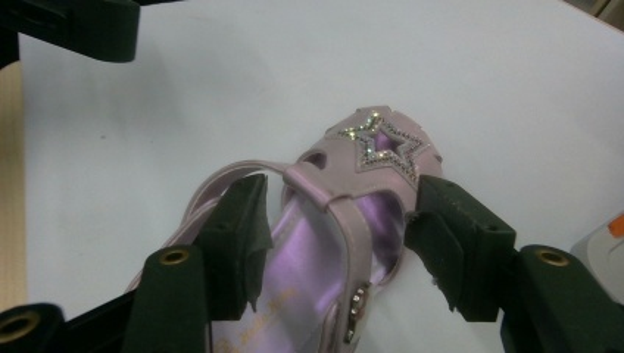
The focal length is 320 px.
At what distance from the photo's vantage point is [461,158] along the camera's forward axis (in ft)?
0.669

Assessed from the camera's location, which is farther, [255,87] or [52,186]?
[255,87]

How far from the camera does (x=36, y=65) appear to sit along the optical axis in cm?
23.2

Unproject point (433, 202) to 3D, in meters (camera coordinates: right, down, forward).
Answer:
(0.034, 0.007, 0.089)

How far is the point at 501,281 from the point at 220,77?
22.2cm

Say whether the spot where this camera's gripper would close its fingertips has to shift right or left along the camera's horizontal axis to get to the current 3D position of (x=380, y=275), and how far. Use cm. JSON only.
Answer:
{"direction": "right", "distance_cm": 2.3}

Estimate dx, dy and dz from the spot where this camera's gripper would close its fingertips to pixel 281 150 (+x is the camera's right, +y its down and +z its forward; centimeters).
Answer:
(-2.7, -2.2, 8.7)

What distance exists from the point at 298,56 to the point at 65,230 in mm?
195

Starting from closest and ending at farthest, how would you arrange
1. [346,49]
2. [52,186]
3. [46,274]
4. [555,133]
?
[46,274] → [52,186] → [555,133] → [346,49]

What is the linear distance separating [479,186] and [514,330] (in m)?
0.143

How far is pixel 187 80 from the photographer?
0.233 m

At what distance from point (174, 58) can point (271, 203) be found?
0.153 metres

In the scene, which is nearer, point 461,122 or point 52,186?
point 52,186

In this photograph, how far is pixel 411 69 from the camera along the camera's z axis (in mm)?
257

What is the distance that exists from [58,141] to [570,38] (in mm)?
429

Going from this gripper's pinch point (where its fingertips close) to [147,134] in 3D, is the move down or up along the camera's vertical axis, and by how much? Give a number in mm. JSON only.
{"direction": "up", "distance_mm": 33}

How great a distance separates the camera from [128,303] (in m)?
0.063

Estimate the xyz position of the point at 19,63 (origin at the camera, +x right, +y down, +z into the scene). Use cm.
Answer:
(-21.9, -8.5, 24.0)

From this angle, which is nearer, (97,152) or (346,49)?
(97,152)

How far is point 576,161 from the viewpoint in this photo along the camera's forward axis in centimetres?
20.8

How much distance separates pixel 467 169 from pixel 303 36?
0.573 ft

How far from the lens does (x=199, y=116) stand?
0.697 feet

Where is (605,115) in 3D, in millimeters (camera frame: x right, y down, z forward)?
(220, -45, 237)

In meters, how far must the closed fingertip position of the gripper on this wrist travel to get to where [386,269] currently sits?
0.057

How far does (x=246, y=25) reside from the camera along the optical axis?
28.0cm

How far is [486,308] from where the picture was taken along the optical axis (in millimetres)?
72

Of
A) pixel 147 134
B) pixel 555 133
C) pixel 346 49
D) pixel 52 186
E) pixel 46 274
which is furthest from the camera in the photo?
pixel 346 49
